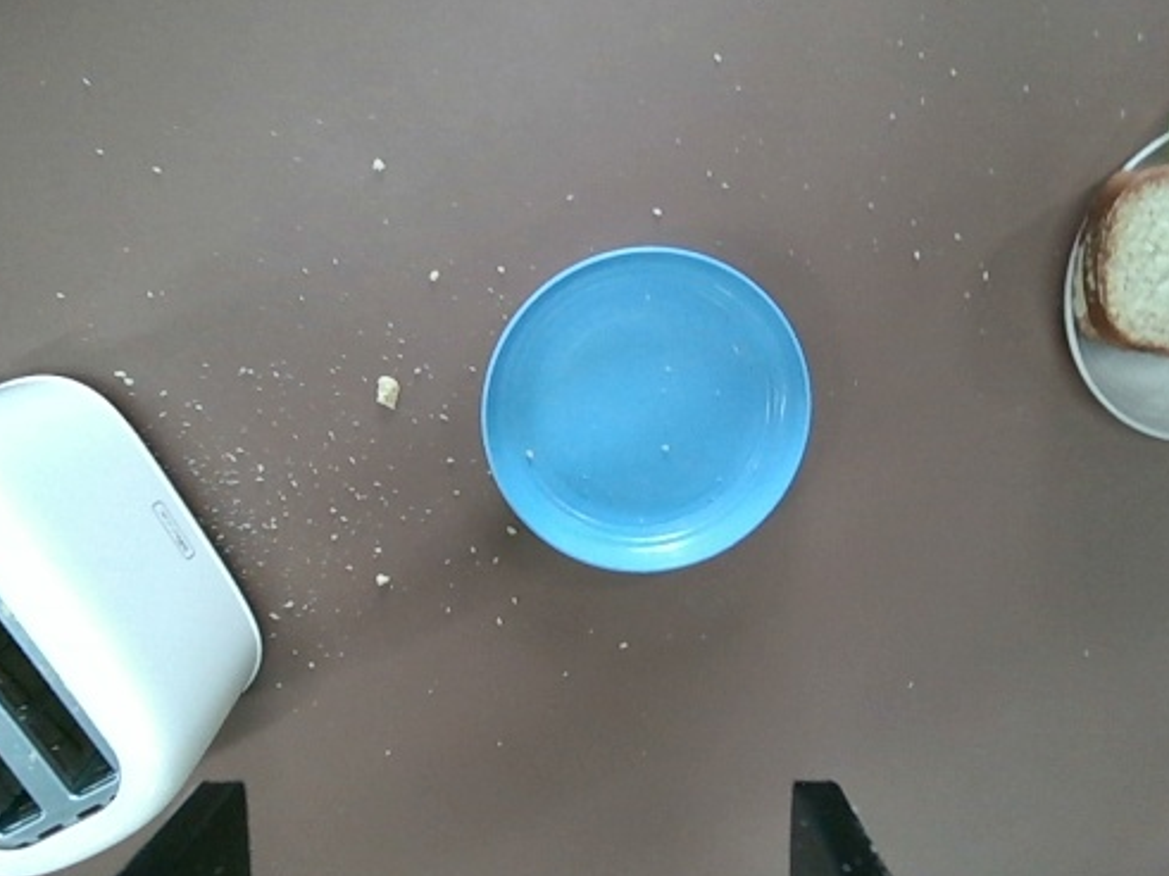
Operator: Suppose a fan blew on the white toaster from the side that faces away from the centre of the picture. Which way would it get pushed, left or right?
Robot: right
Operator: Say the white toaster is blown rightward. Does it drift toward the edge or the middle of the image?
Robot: the middle
